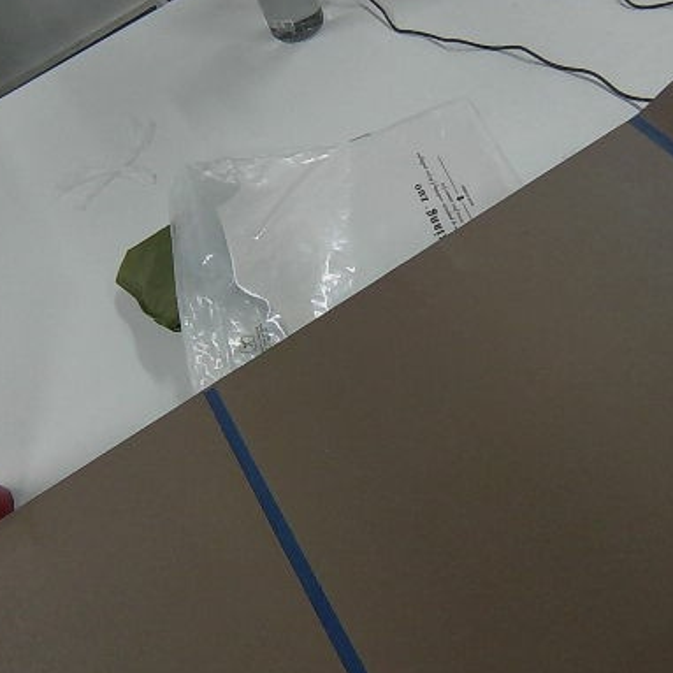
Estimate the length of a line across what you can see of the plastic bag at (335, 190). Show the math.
True span: about 36.2 cm
Endpoints: (177, 290), (470, 105)
Span in pixels = sqrt((470 - 177)^2 + (290 - 105)^2) = 347 px
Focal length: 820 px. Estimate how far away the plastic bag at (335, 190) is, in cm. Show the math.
Depth = focal length * true span / span in pixels = 820 * 36.2 / 347 = 85.5 cm
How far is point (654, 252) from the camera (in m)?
0.59
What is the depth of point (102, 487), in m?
0.58
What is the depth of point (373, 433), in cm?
55.9
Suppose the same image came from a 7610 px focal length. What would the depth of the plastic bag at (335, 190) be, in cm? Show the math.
Depth = focal length * true span / span in pixels = 7610 * 36.2 / 347 = 793.9 cm
